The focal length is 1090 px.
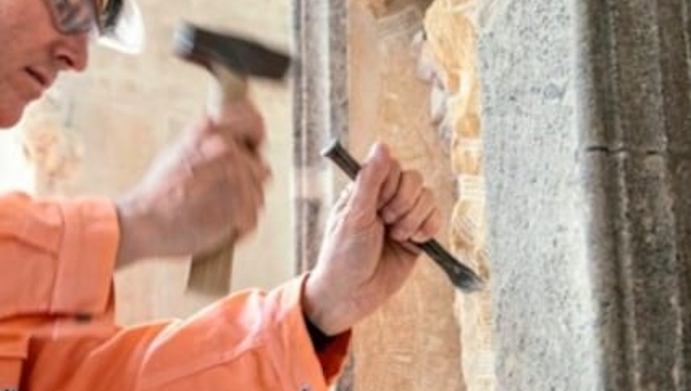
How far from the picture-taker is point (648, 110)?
1031mm

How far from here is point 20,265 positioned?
1.03 m

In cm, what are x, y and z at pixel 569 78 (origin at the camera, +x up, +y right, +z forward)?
(11, 21, 104)

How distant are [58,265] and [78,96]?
216cm

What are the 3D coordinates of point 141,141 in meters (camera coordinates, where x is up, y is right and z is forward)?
(0.16, -0.61, 3.23)

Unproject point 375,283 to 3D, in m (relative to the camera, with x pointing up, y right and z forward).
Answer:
(-0.12, 0.04, 1.50)

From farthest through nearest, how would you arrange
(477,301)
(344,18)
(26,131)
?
(26,131)
(344,18)
(477,301)

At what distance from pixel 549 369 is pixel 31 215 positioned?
0.52 meters

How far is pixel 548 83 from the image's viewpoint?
1072mm

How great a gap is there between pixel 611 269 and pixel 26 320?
550 millimetres

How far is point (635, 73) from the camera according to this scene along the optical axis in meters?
1.03

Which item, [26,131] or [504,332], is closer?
[504,332]

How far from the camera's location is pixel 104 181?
313 centimetres

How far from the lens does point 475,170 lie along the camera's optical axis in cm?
153

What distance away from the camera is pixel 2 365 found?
160cm

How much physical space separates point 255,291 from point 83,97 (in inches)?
66.1

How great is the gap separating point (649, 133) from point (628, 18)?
0.36 ft

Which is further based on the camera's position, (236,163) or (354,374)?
(354,374)

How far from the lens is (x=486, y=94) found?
3.77 ft

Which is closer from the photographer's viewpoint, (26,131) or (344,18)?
(344,18)

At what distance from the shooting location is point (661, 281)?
1.01 metres

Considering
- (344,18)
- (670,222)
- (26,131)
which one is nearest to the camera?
(670,222)

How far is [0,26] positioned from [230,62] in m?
0.34
